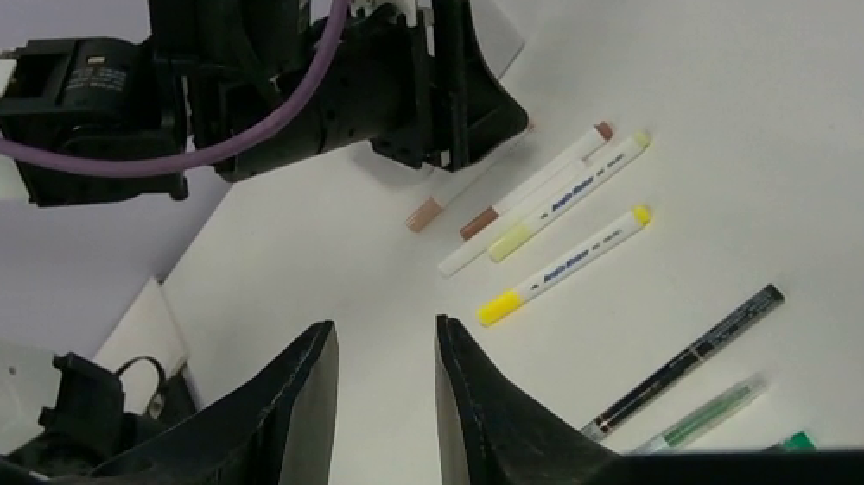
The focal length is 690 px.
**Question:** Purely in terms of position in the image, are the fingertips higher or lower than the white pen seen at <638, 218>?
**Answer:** Lower.

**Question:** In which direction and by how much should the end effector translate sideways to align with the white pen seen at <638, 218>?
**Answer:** Right: 13.7cm.

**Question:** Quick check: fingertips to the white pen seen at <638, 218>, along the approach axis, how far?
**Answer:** 18.0cm.

